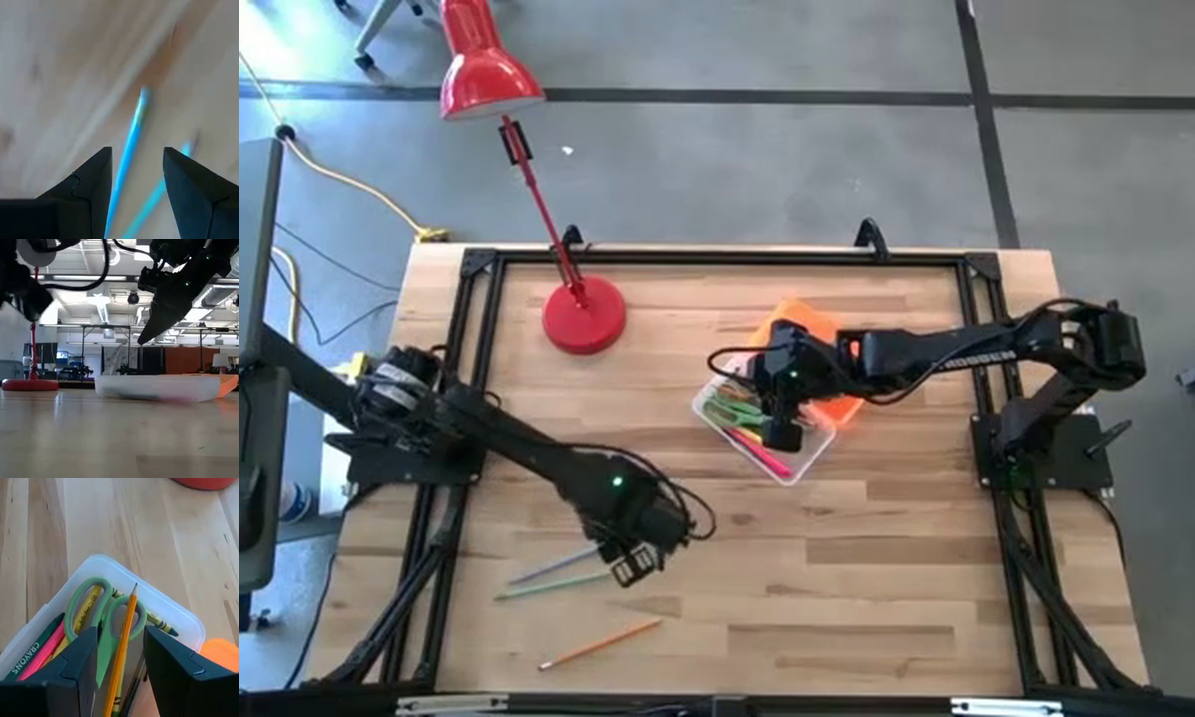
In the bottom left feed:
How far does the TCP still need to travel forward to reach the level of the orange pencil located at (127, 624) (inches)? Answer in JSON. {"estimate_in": 3.2}
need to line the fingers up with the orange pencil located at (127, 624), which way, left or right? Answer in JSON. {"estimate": "right"}
